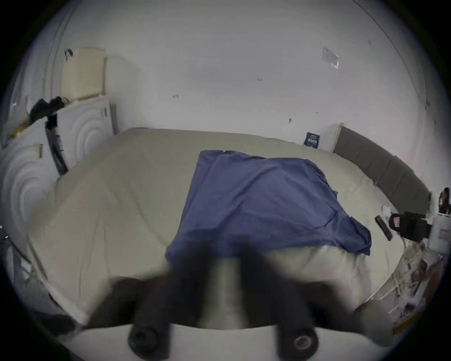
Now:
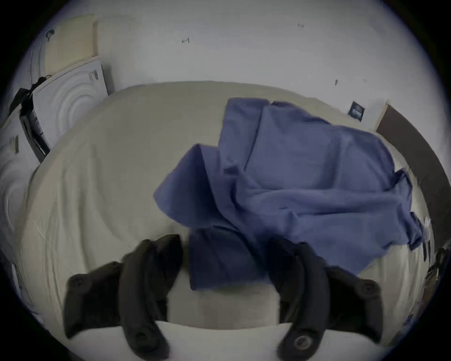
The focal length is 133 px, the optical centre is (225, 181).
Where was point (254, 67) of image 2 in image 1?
[224, 119]
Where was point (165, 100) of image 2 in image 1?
[164, 148]
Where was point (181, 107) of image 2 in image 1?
[175, 155]
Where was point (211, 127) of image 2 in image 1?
[191, 168]
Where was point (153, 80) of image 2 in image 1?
[150, 125]
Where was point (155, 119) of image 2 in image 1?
[162, 161]
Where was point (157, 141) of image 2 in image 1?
[166, 173]
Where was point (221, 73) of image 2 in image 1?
[200, 124]
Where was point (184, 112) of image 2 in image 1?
[177, 158]
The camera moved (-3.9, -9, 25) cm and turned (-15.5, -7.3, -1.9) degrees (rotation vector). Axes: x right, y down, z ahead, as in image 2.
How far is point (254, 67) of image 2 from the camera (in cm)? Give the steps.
Match in image 1: (224, 119)
Lens distortion: too large to triangulate
Depth by eye ≈ 56.6 cm
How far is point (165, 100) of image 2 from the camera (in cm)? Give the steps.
Match in image 1: (164, 148)
Lens distortion: too large to triangulate
Depth by eye ≈ 34.7 cm
